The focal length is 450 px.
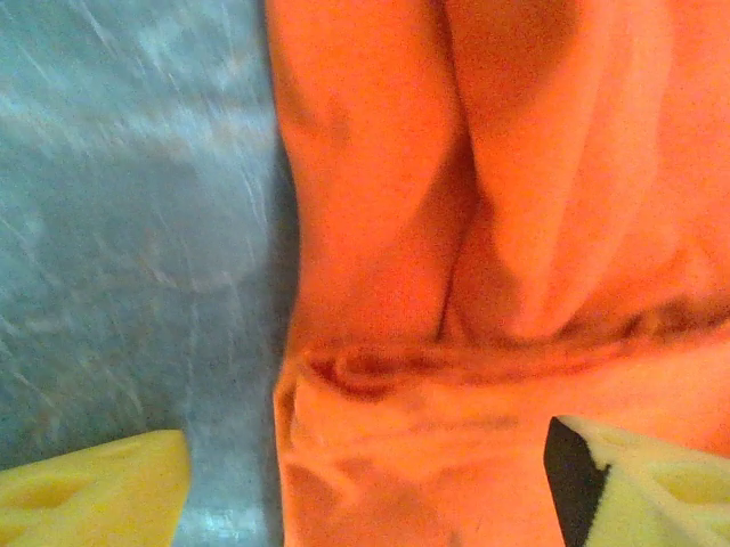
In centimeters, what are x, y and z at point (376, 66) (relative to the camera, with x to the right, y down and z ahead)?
(0.4, -4.4, 9.4)

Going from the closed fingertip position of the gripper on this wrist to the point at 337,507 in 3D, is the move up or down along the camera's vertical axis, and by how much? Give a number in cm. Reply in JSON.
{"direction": "down", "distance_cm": 2.5}

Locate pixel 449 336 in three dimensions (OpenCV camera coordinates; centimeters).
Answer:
(2.3, 1.6, 11.4)

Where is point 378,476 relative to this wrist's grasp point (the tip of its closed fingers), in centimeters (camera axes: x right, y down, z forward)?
(0.4, 1.8, 2.2)

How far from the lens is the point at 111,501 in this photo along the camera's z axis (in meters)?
0.068

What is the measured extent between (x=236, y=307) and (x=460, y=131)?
64 millimetres

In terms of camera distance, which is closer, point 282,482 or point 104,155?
point 104,155

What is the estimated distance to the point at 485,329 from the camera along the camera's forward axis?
0.113m

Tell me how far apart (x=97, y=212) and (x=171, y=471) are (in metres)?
0.052

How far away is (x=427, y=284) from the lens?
0.110 meters

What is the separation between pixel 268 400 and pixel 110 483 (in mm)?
40

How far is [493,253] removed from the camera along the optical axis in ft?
0.341

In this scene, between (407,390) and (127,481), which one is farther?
(407,390)

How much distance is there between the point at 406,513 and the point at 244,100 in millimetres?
111

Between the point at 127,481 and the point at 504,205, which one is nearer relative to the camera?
the point at 127,481

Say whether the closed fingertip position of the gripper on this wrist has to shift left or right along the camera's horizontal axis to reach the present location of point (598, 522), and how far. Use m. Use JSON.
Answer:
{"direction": "right", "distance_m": 0.039}

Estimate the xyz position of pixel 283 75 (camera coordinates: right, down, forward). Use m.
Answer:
(-0.016, -0.041, 0.091)

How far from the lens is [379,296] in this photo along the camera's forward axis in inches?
4.18

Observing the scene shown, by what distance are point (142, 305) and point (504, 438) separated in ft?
0.316

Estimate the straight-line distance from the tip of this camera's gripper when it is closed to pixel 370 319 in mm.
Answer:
27

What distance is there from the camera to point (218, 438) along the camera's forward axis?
0.100 m

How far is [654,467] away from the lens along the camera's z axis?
2.72 inches

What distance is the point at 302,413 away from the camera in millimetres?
103

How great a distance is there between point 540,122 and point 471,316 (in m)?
0.047

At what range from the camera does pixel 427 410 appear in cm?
10.8
